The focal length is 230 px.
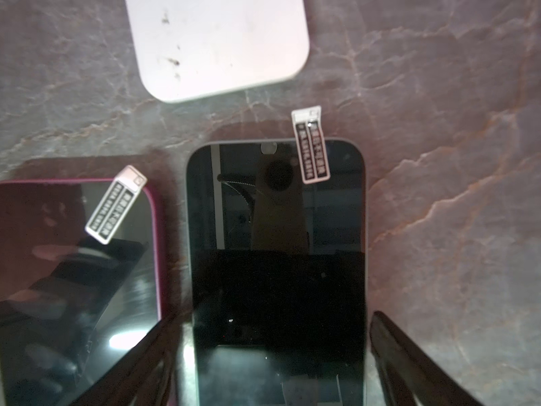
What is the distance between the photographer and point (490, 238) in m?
0.099

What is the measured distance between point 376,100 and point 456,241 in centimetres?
6.7

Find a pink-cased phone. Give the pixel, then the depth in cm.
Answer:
(70, 266), 9.2 cm

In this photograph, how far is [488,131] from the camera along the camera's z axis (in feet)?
0.314

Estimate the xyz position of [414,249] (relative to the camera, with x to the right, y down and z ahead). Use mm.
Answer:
(63, 19, 100)

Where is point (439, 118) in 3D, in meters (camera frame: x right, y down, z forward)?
(0.071, -0.033, 0.095)

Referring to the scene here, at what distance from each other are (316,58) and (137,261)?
107 mm

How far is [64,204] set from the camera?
0.295 feet

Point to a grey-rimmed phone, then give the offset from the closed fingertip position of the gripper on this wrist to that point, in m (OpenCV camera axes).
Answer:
[277,246], offset (0.002, -0.033, -0.004)

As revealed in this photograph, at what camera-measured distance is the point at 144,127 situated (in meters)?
0.097

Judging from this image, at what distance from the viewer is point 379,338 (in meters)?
0.089

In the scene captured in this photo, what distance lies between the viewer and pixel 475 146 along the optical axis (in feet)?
0.315

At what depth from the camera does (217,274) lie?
0.093 metres

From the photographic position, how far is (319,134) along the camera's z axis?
0.086 m

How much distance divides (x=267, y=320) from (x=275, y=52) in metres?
0.100

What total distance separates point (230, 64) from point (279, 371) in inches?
4.67
